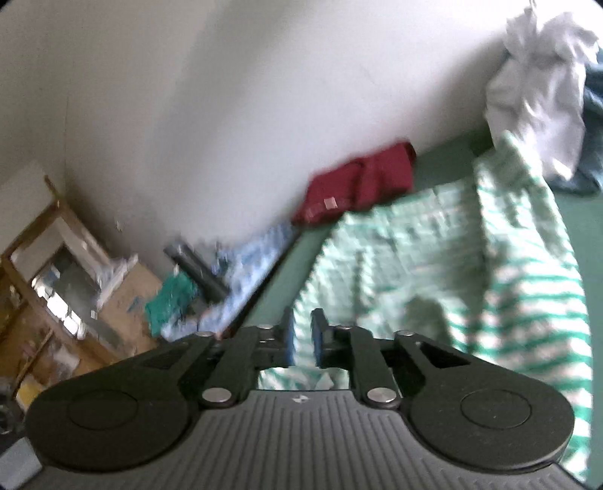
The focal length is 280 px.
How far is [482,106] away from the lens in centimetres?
45.0

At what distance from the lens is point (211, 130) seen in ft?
2.582

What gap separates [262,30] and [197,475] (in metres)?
0.741

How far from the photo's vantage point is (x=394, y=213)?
1.409 feet

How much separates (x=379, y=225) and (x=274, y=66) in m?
0.472

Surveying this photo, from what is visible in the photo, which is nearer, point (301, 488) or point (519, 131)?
point (301, 488)

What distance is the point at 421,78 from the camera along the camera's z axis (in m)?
0.478

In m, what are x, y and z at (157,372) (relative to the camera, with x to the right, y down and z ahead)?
(-0.037, 0.032, 0.060)

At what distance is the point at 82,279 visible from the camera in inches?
102.15

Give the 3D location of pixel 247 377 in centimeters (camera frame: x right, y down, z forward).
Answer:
(-1.4, 3.2, 6.4)

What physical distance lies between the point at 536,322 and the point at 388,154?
439 mm

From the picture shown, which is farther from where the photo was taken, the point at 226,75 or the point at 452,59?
the point at 226,75

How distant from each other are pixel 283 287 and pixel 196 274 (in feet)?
0.866

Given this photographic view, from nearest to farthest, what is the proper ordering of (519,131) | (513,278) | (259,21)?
(513,278) < (519,131) < (259,21)

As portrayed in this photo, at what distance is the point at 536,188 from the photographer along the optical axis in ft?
0.800

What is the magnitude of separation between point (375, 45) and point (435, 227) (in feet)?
1.356

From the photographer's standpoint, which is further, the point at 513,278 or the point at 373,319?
the point at 373,319

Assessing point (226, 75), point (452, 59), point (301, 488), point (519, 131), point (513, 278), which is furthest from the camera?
point (226, 75)

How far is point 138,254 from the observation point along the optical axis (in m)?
1.716

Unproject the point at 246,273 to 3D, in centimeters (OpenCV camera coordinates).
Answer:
(-14.8, 7.0, 72.7)

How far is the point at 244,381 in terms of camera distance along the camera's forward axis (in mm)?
62

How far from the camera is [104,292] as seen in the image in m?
1.110

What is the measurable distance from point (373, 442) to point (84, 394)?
66mm
